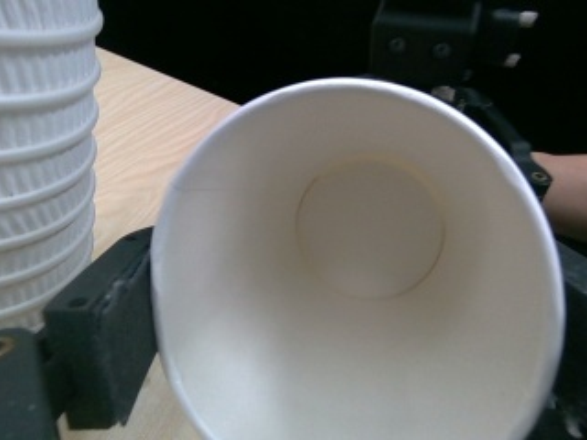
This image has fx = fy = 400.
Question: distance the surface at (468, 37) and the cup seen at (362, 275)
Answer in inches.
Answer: 4.5

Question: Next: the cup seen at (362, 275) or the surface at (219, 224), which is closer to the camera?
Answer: surface at (219, 224)

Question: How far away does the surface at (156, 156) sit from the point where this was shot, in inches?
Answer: 14.2

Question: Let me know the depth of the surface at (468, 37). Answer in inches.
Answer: 6.5

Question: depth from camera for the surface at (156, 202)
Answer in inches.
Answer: 12.0

